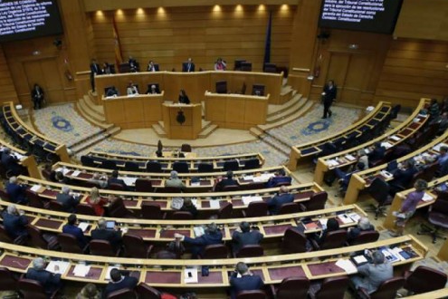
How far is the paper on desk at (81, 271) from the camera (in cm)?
620.3
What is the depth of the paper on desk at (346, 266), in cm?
596.1
